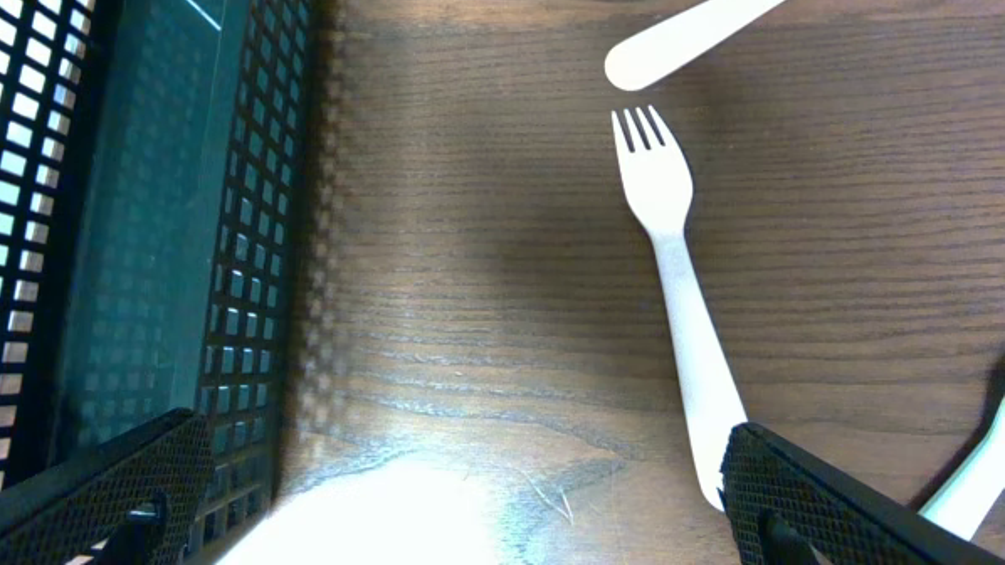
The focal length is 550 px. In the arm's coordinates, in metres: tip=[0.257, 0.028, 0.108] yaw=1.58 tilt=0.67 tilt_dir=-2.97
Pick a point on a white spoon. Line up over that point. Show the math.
White spoon: pixel (662, 46)
Where the gripper would land: (501, 420)
Gap right in the picture ≈ 0.070 m
Gap up in the picture ≈ 0.153 m
Picture right, in the arm's axes = (cos(yaw), sin(yaw)) = (cos(1.58), sin(1.58)) = (-0.009, 1.000)
Picture up, in the arm's axes = (-sin(yaw), cos(yaw)) = (-1.000, -0.009)
Move = gap right × picture right + gap up × picture up = 0.070 × (-0.009, 1.000) + 0.153 × (-1.000, -0.009) = (-0.154, 0.069) m
New position = tip + move = (0.257, 0.028) + (-0.154, 0.069) = (0.103, 0.097) m
Length of the move = √((-0.154)² + 0.069²) = 0.169 m
Already lined up (within 0.02 m)? 0.169 ≥ 0.02, so no
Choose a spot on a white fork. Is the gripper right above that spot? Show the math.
White fork: pixel (656, 175)
Where the gripper would land: (501, 420)
Gap right in the picture ≈ 0.062 m
Gap up in the picture ≈ 0.093 m
Picture right, in the arm's axes = (cos(yaw), sin(yaw)) = (cos(1.58), sin(1.58)) = (-0.009, 1.000)
Picture up, in the arm's axes = (-sin(yaw), cos(yaw)) = (-1.000, -0.009)
Move = gap right × picture right + gap up × picture up = 0.062 × (-0.009, 1.000) + 0.093 × (-1.000, -0.009) = (-0.094, 0.061) m
New position = tip + move = (0.257, 0.028) + (-0.094, 0.061) = (0.163, 0.089) m
Length of the move = √((-0.094)² + 0.061²) = 0.112 m
Lined up (within 0.02 m)? 0.112 ≥ 0.02, so no
